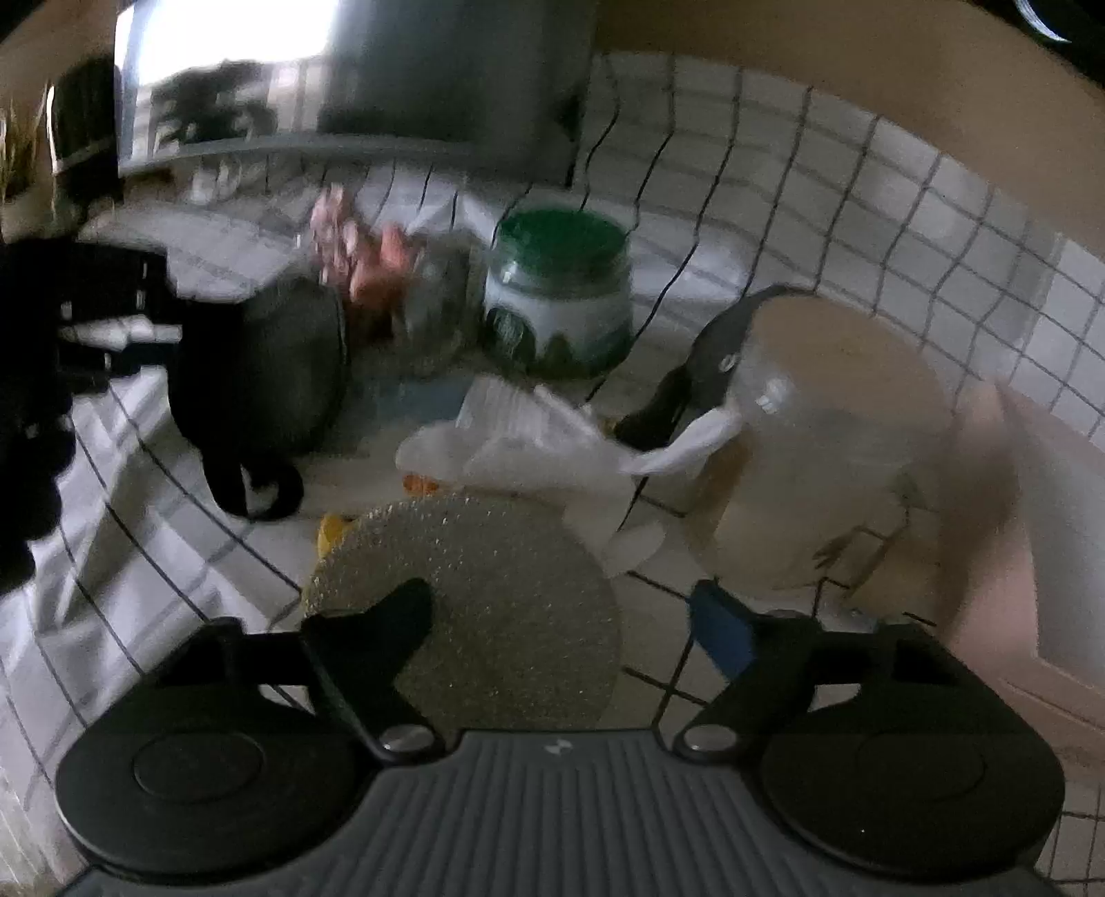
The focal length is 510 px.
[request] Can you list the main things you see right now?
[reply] I see a jar, a speckled round disc, a clear container, a crumpled white item, some dark items, a pinkish panel and a screen on a checked cloth.
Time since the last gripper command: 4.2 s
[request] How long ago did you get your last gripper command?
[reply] 4.2 seconds ago
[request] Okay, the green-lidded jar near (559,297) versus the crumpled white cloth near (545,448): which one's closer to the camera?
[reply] the crumpled white cloth
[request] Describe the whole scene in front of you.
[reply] I'm looking at a cluttered surface covered with a white cloth with a dark grid pattern. Various household items are spread across it, and a dark screen reflecting bright light stands at the back. The view is dim and slightly blurry.
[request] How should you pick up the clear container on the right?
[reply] I should grip it gently around its sides, since it looks like thin plastic that could bend or slip.
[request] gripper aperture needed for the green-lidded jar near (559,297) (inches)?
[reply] around 2.9 in
